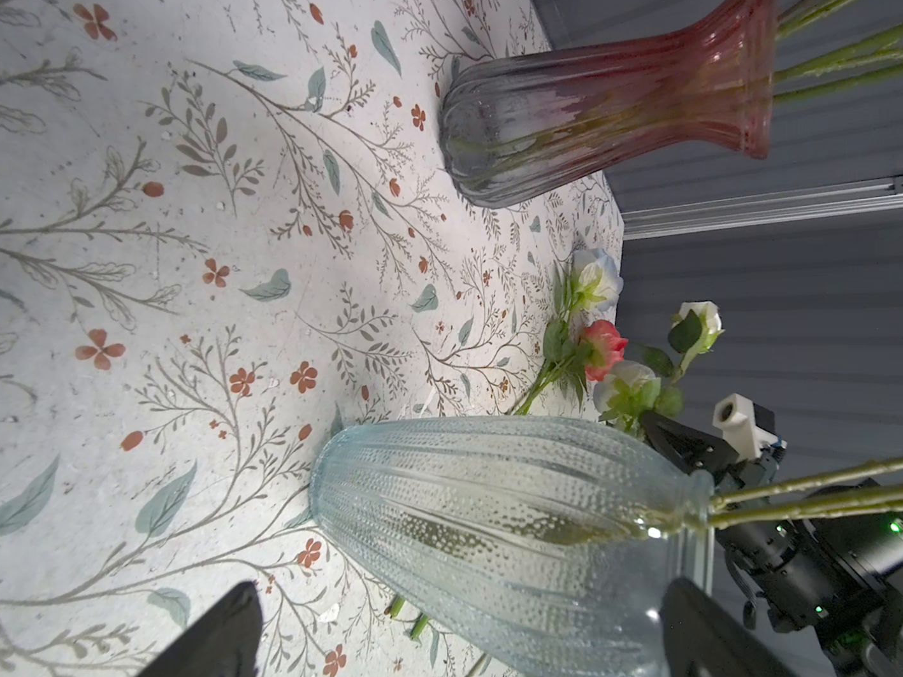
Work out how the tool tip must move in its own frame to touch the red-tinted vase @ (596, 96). Right 3.7 inches, up 4.2 inches, forward 10.4 inches
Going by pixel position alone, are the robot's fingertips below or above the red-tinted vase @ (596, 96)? Below
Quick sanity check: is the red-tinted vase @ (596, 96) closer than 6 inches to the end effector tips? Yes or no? No
